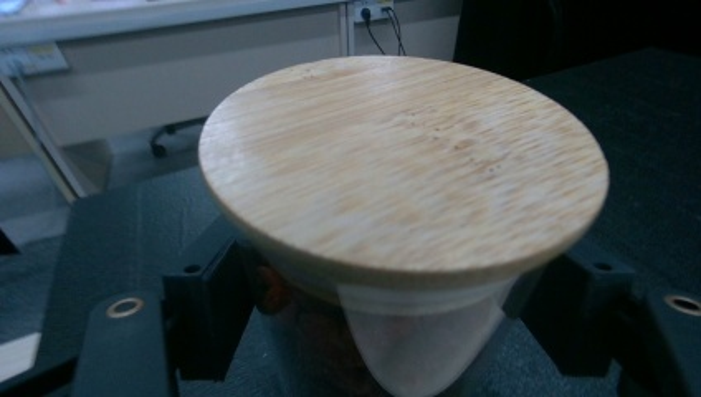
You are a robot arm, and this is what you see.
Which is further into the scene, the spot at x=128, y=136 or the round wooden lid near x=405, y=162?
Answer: the spot at x=128, y=136
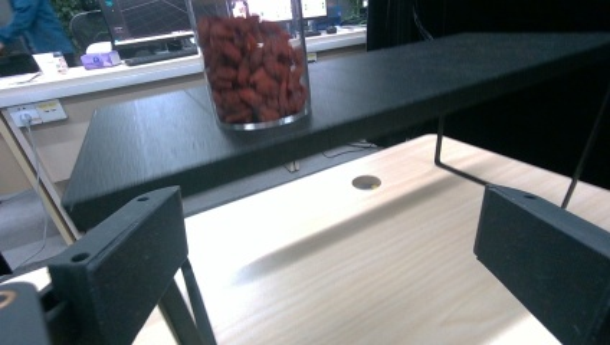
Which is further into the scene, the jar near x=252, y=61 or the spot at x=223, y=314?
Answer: the spot at x=223, y=314
